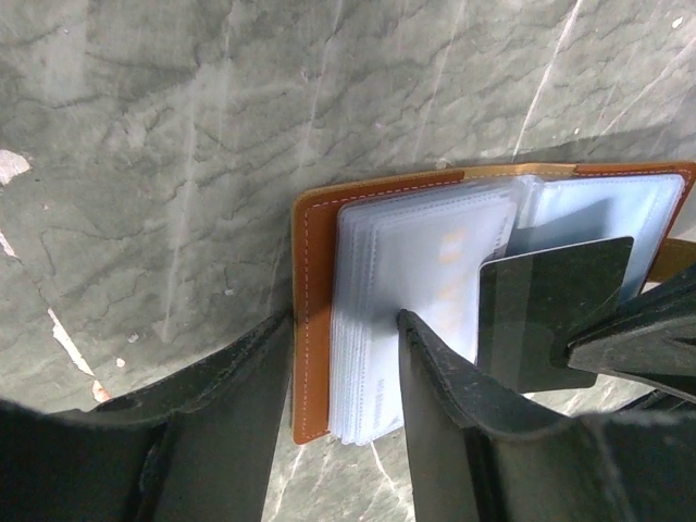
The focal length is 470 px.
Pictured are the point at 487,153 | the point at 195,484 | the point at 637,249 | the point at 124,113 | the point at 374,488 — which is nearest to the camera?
the point at 195,484

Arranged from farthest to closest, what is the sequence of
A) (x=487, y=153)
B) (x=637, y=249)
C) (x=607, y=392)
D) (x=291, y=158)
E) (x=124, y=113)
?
(x=607, y=392) → (x=637, y=249) → (x=487, y=153) → (x=291, y=158) → (x=124, y=113)

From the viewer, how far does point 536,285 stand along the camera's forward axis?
171 millimetres

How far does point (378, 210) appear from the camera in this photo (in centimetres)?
13.1

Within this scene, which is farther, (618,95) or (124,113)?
(618,95)

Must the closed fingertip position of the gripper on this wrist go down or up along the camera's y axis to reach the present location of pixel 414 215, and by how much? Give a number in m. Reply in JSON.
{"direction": "up", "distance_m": 0.031}

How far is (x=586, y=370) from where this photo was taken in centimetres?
19.2

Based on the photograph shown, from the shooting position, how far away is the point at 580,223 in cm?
16.8

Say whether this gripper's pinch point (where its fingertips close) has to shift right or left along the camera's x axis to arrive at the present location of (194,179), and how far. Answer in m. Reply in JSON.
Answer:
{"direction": "left", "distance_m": 0.036}

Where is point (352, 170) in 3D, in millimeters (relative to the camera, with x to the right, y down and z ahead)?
(1, -26, 134)

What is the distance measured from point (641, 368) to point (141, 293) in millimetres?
182

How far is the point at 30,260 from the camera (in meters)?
0.11

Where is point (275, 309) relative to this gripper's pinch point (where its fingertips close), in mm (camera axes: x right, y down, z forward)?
(-20, -3, -1)

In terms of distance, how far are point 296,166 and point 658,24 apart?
133mm

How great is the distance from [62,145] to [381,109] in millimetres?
77

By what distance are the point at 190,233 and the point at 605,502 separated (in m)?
0.11

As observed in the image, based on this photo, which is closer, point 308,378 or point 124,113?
point 124,113

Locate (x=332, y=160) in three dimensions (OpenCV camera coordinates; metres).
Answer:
(-0.004, -0.028, 0.130)

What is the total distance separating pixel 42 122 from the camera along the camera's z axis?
9.8 cm

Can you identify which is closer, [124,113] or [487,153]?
[124,113]

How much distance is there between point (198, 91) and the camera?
10.7 centimetres

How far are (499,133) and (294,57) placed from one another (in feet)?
0.24

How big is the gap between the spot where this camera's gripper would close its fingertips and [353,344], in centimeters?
1.0

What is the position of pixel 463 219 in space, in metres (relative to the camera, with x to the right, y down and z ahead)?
(0.035, -0.013, 0.142)

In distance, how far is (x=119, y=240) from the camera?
117 millimetres

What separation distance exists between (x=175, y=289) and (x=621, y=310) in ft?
0.53

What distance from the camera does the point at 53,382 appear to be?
12.9cm
